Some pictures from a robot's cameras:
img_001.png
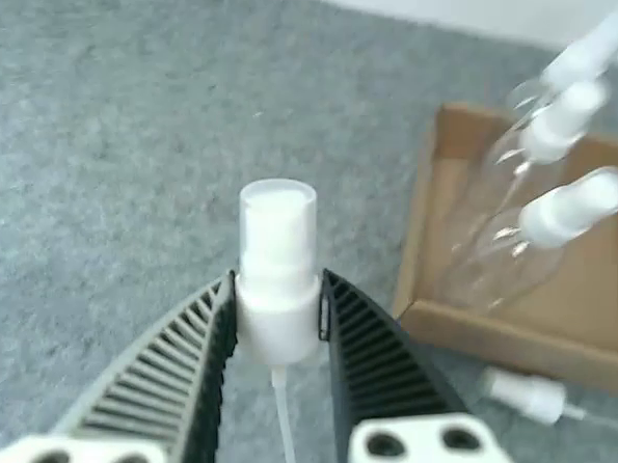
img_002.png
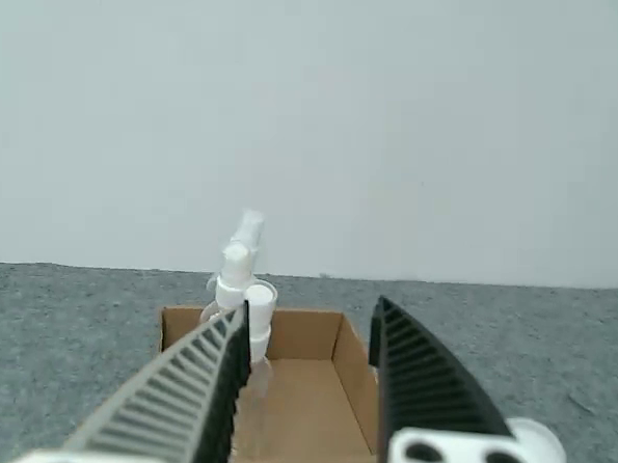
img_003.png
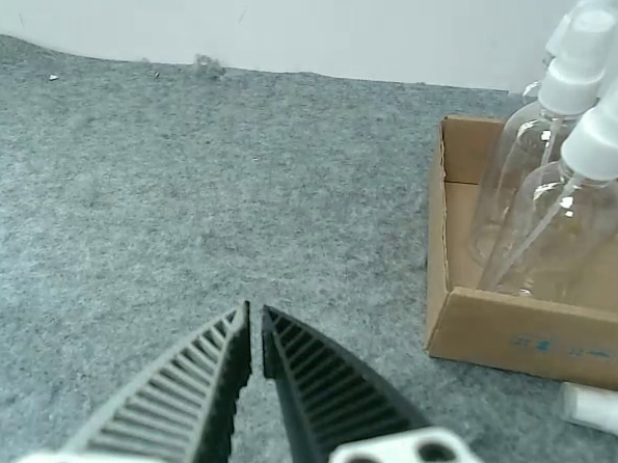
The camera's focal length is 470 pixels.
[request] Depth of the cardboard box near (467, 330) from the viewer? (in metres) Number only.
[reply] 0.211
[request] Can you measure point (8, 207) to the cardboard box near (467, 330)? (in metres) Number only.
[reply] 0.292
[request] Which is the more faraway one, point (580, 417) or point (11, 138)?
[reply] point (11, 138)
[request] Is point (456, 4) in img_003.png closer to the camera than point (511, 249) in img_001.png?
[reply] no
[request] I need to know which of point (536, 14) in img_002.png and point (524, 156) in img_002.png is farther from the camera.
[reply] point (524, 156) in img_002.png
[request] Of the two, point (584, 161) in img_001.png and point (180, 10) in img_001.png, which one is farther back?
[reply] point (180, 10) in img_001.png
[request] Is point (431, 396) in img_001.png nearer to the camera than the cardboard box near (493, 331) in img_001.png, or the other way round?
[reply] point (431, 396) in img_001.png
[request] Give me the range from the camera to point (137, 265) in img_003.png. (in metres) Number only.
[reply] 0.277
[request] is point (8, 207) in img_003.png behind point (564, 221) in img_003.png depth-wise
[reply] yes
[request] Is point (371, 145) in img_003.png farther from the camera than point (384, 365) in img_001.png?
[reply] yes
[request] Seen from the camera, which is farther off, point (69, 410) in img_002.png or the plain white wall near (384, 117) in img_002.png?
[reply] plain white wall near (384, 117) in img_002.png
